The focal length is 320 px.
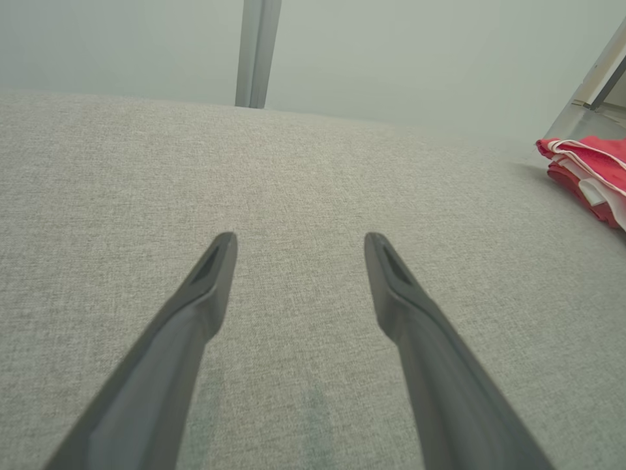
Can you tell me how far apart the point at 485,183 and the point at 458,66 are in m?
0.596

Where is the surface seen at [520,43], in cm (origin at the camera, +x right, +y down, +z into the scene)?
(52.7, -48.5, 79.2)

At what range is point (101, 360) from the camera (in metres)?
0.133

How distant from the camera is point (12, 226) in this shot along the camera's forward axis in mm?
165

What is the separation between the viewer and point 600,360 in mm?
217

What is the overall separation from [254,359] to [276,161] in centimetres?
18.1

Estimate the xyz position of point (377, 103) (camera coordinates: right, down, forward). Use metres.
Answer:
(0.165, -0.336, 0.799)

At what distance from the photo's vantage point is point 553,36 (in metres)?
0.804

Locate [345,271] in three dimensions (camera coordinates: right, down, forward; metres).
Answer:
(0.021, 0.023, 0.206)

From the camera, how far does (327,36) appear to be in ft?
2.146

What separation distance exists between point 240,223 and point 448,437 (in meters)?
0.177

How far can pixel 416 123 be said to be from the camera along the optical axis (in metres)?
0.878

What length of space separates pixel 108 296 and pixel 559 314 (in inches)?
11.49

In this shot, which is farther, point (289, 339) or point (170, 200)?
point (170, 200)

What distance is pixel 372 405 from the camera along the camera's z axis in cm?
15.5

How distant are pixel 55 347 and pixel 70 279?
0.120ft

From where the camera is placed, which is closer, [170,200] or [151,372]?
[151,372]

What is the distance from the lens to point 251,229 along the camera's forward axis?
211 millimetres

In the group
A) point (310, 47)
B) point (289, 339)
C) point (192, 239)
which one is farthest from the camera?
point (310, 47)

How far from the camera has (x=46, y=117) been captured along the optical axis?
256 mm

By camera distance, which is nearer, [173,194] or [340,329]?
[340,329]

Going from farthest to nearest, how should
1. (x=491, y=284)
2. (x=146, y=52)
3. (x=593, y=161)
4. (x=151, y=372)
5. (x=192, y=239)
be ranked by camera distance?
(x=146, y=52)
(x=593, y=161)
(x=491, y=284)
(x=192, y=239)
(x=151, y=372)

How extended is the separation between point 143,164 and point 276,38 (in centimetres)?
53.1
